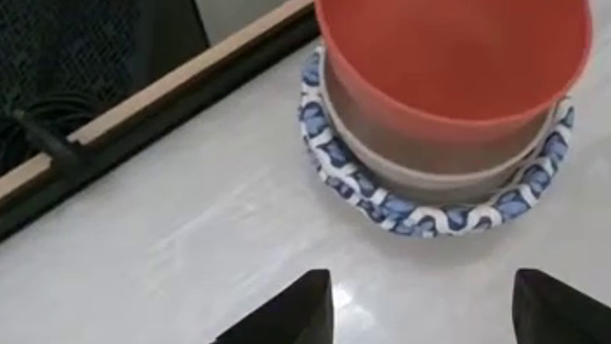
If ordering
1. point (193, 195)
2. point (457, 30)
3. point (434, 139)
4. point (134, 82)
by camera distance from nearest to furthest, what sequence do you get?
1. point (434, 139)
2. point (457, 30)
3. point (193, 195)
4. point (134, 82)

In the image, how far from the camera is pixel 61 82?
0.724 metres

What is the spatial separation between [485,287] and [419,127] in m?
0.147

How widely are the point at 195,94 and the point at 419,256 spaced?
208 mm

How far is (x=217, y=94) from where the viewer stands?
17.58 inches

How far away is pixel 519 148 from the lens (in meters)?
0.336

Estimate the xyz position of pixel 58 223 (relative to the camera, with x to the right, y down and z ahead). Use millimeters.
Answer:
(-171, 36, 412)

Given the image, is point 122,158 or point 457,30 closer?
point 457,30

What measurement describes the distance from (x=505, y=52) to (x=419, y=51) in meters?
0.054

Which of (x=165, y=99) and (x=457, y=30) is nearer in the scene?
(x=457, y=30)

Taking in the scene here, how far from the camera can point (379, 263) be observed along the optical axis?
39.1 cm

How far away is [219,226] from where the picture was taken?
0.407 m

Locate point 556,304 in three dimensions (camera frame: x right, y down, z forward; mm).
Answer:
(39, 21, 82)

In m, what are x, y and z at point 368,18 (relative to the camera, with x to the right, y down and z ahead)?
(0.039, -0.093, 0.344)

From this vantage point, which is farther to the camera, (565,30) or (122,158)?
(122,158)

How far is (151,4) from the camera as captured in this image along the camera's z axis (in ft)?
2.541

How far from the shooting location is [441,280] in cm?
38.2

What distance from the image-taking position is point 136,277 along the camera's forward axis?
1.279 feet

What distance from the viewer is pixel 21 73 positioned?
0.730 m

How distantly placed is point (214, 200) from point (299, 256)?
0.075 metres

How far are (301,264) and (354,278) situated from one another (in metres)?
0.039

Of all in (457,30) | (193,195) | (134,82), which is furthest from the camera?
(134,82)

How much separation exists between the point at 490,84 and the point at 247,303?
214 millimetres
